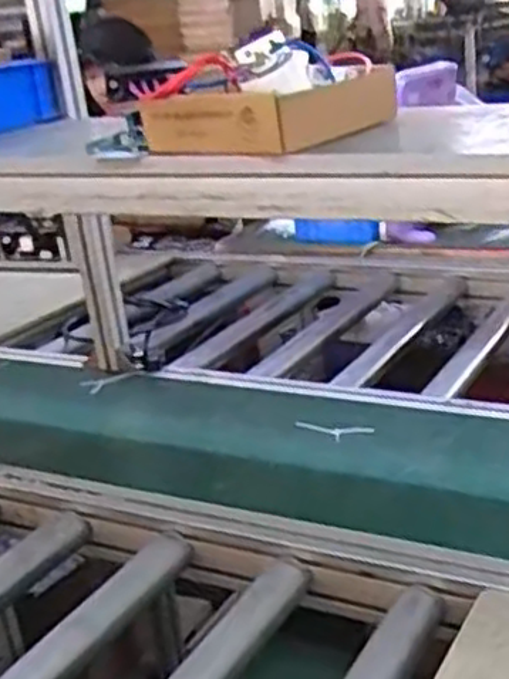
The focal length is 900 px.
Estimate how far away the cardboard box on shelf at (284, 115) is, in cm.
90.9
